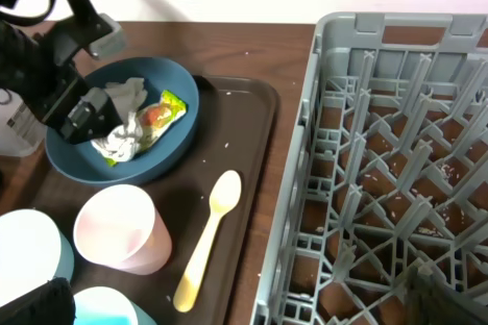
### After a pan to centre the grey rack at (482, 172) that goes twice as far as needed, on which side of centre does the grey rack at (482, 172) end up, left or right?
left

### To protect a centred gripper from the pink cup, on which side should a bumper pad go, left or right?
left

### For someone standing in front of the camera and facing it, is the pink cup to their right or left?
right

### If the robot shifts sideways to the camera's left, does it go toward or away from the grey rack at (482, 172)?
away from

